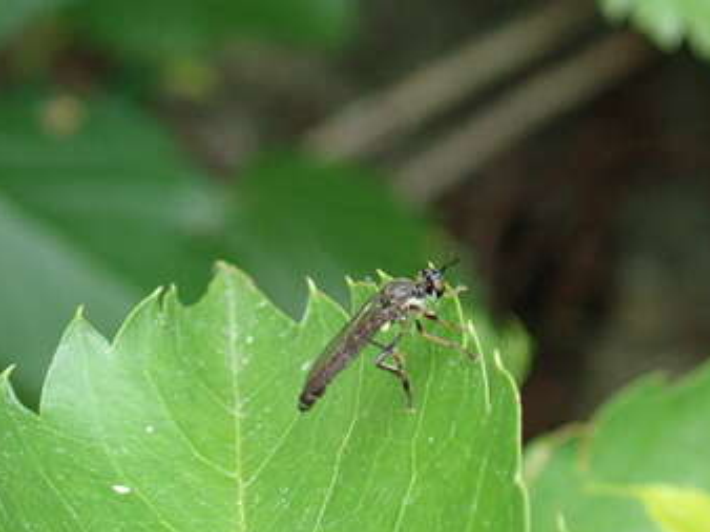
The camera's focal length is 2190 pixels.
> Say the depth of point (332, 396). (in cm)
12.8 cm.
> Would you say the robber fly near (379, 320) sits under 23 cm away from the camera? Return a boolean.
True
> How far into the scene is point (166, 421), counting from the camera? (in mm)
125 mm.
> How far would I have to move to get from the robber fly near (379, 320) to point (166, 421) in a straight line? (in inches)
0.6 in.
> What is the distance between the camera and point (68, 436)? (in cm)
12.2 cm.
